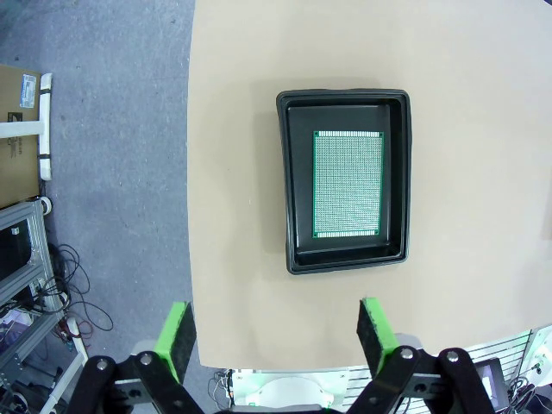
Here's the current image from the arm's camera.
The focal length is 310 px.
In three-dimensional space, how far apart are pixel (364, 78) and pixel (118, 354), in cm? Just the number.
175.6
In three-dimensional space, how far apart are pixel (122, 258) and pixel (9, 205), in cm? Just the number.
58.7
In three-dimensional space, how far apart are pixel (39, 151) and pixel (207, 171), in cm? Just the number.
129.8
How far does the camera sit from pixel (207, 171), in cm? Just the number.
32.8
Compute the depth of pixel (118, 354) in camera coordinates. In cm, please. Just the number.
143.0
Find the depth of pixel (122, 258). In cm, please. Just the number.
128.3
